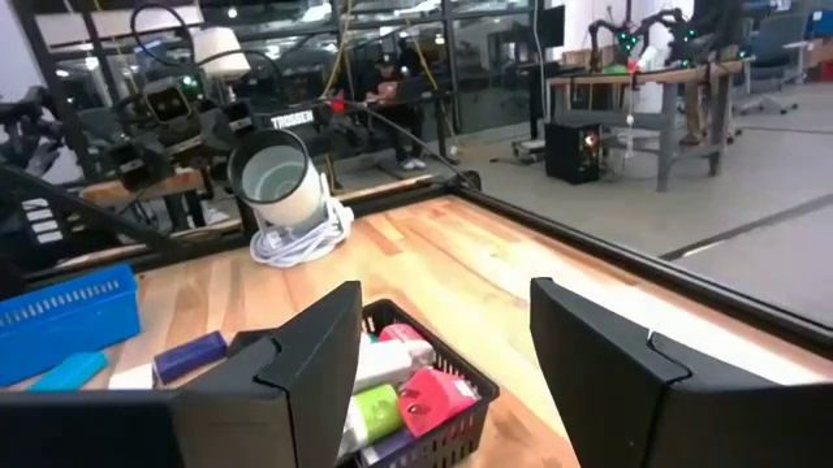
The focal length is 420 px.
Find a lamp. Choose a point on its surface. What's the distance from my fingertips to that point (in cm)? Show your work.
Where the fingertips would meet: pixel (456, 306), depth: about 10.9 cm
Lamp: pixel (305, 220), depth: about 61.8 cm
Forward = object depth - fingertip depth = 61.8 - 10.9 = 50.9 cm
Right of the fingertips: about -17.1 cm
Down from the fingertips: about -3.9 cm
Straight-line distance = sqrt(forward^2 + right^2 + down^2) = sqrt(50.9^2 + (-17.1)^2 + (-3.9)^2) = 53.8 cm
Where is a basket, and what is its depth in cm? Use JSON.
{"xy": [73, 317], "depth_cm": 43.5}
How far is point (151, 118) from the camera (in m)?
0.555
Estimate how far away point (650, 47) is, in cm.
297.4
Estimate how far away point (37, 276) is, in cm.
65.8
